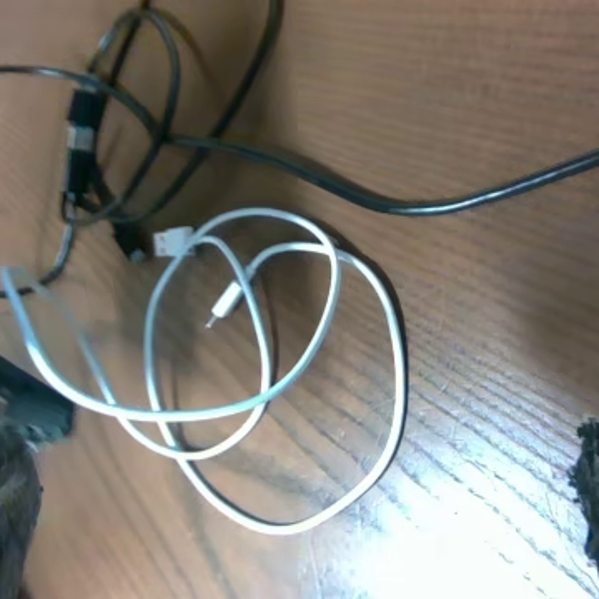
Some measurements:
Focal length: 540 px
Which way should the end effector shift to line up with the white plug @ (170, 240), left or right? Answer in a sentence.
In the photo, the white plug @ (170, 240) is found to the left of the gripper.
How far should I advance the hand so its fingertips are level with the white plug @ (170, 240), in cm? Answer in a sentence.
Looking down the gripper's axis, the fingertips are behind the white plug @ (170, 240) by 17.8 cm.
